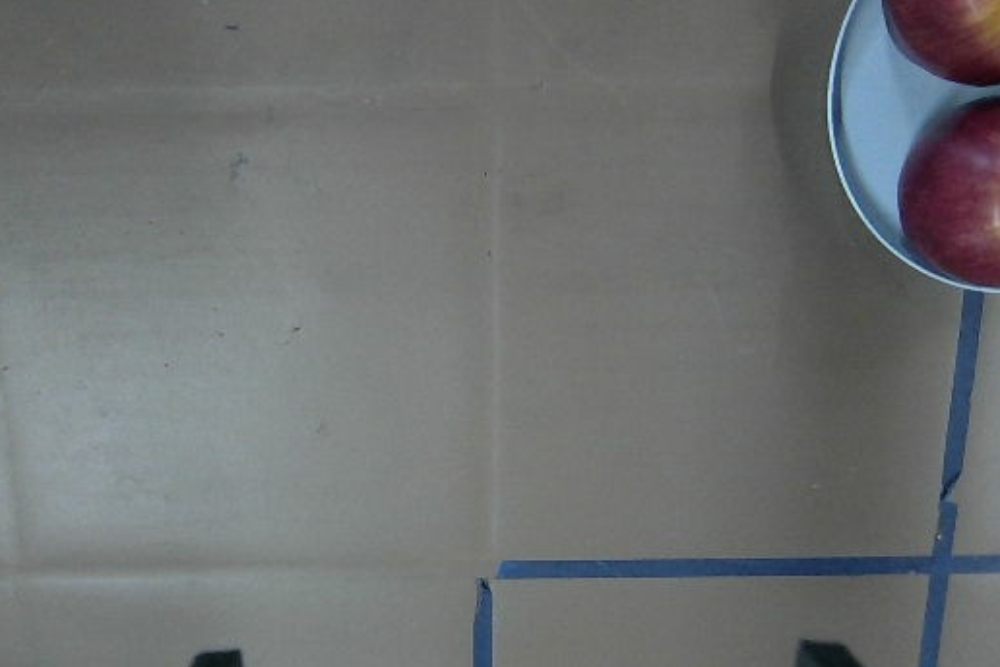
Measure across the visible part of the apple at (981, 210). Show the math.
True size ≈ 7.6 cm
Edges: (981, 101), (981, 285)
Size in pixels = 285 - 101 = 184 px
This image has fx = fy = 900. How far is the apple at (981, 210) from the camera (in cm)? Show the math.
Distance = focal length × true size / size in pixels = 900 × 7.6 / 184 = 37.2 cm
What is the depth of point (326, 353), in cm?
44.1
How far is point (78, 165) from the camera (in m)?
0.422
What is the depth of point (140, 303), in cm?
43.6
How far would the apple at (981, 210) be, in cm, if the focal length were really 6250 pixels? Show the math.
Distance = focal length × true size / size in pixels = 6250 × 7.6 / 184 = 258.2 cm
